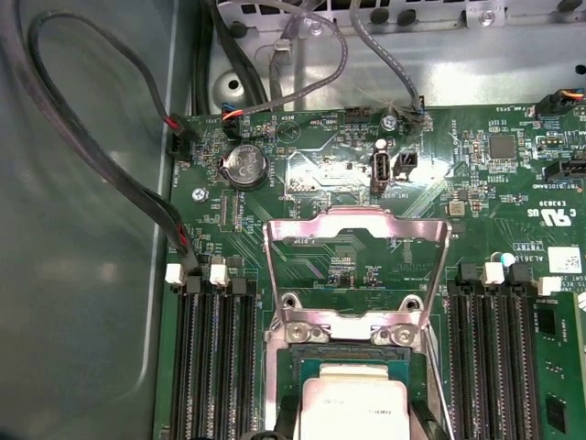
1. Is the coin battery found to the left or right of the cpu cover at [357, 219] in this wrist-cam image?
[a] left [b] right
[a] left
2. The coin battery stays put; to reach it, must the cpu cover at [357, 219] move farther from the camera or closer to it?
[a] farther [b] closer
[a] farther
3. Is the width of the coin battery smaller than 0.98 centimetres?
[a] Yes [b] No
[b] No
